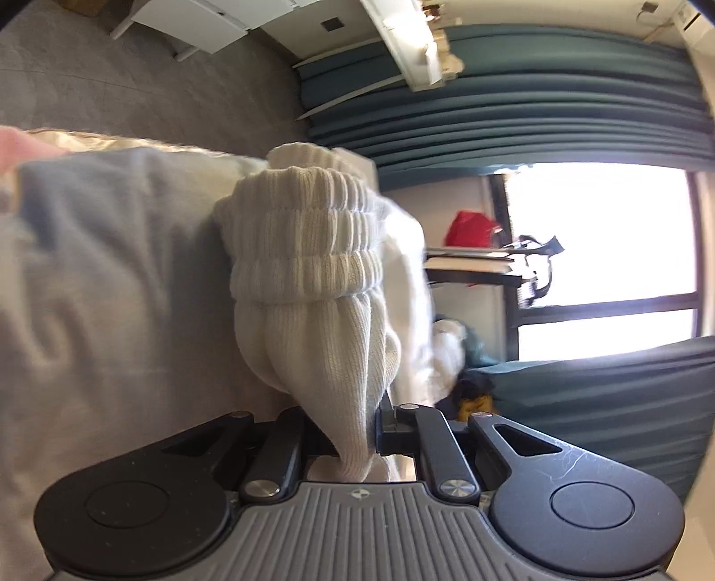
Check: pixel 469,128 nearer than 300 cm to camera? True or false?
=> True.
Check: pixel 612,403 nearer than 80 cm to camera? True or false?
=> False.
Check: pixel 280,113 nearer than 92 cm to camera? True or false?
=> False.
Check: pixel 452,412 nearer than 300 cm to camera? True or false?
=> True.
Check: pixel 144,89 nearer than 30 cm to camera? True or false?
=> False.
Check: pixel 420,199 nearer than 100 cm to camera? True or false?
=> False.
